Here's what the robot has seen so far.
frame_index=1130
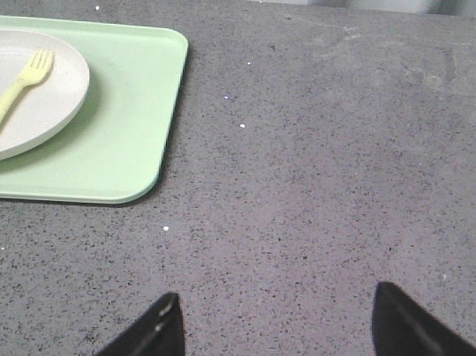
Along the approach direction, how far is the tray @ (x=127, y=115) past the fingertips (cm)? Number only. 34.4
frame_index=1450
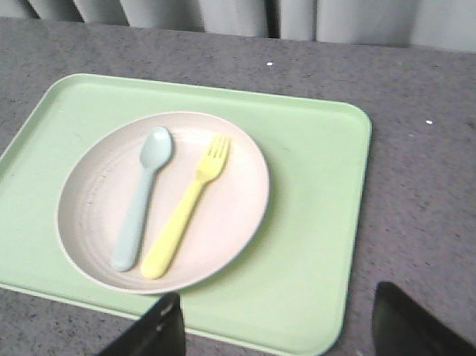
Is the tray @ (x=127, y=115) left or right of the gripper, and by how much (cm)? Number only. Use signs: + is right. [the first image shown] -15.3
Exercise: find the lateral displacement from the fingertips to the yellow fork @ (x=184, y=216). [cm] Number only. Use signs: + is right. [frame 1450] -9.0
